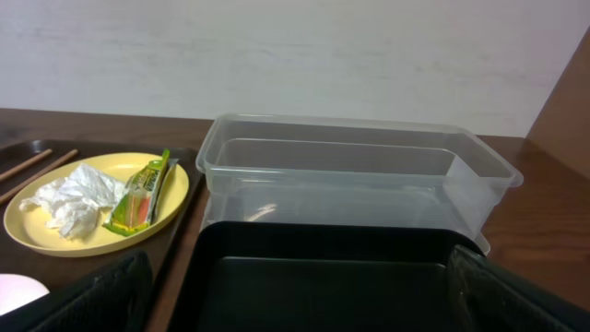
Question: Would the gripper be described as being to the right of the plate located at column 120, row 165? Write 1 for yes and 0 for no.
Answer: 1

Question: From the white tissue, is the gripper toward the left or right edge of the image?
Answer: Right

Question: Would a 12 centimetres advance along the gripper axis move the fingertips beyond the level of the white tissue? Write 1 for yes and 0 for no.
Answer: 0

